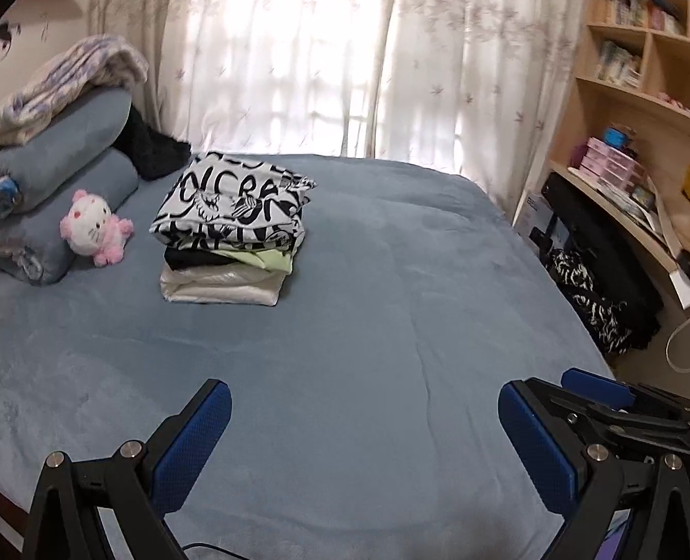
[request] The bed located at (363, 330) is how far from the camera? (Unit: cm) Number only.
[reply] 68.8
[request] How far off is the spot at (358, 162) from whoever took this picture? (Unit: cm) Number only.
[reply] 138.1
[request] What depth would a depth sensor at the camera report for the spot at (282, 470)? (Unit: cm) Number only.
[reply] 44.2
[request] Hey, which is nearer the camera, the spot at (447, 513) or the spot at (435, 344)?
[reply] spot at (447, 513)
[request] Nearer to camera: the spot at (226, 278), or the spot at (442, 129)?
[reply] spot at (226, 278)
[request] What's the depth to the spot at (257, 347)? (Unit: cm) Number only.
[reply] 62.4
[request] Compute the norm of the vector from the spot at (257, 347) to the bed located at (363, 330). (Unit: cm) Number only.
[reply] 22.9
